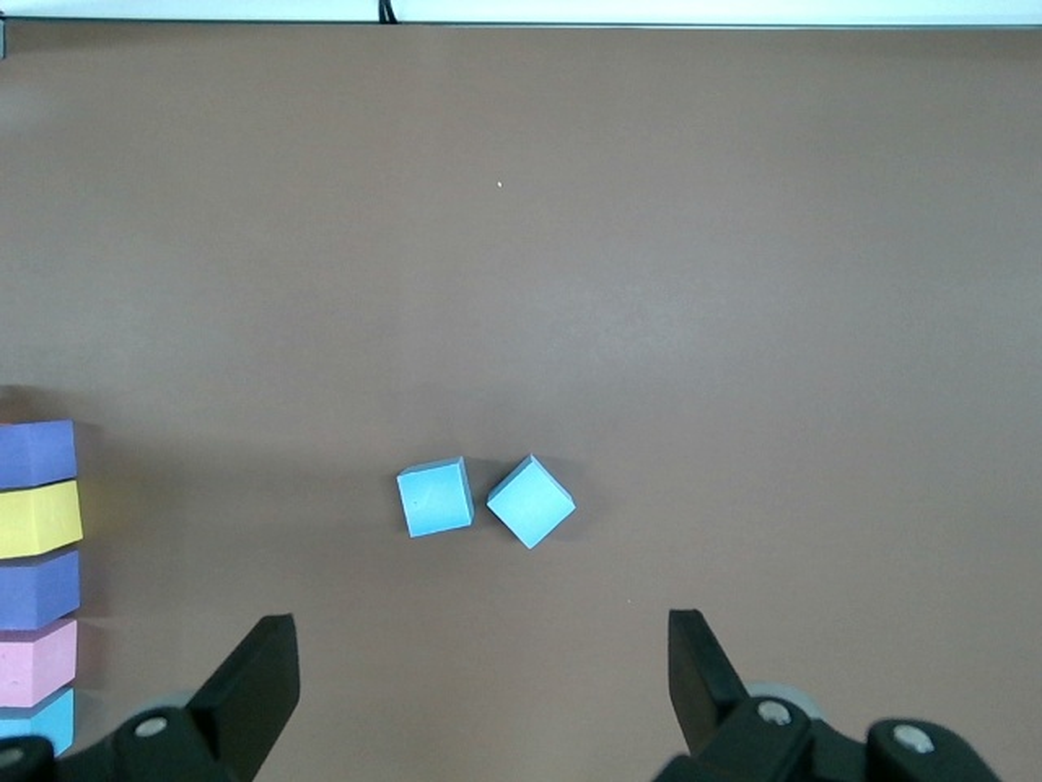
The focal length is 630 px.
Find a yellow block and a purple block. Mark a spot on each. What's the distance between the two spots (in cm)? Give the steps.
Yellow block: at (38, 517), depth: about 59.6 cm
Purple block: at (38, 585), depth: about 60.0 cm
Gap across the image: about 6.6 cm
Depth gap = 60.0 - 59.6 = 0.4 cm
Distance = sqrt(gap across the image^2 + depth gap^2) = sqrt(6.6^2 + 0.4^2) = 6.6 cm
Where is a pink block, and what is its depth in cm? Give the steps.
Location: (38, 660)
Opposite edges: (38, 631), (38, 702)
Apparent size = 702 - 631 = 71 px
Physical size: about 6.9 cm
Distance = focal length * physical size / apparent size = 630 * 6.9 / 71 = 61.2 cm
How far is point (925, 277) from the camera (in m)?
0.642
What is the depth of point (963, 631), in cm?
65.4
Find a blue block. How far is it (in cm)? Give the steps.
Location: (529, 500)
Opposite edges: (506, 477), (554, 525)
Apparent size = sqrt((554 - 506)^2 + (525 - 477)^2) = 68 px
Physical size: about 6.5 cm
Distance = focal length * physical size / apparent size = 630 * 6.5 / 68 = 60.2 cm
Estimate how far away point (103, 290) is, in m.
0.646
